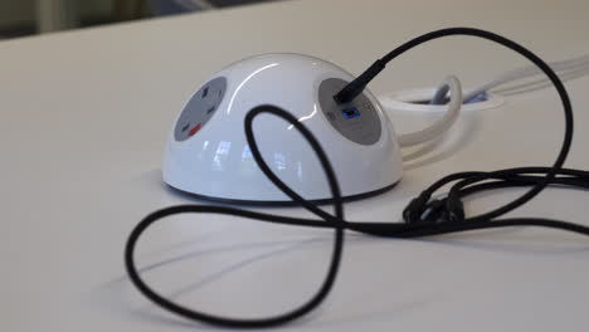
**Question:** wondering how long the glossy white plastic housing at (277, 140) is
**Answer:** 156 mm

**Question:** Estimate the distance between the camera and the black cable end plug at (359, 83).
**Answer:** 846 mm

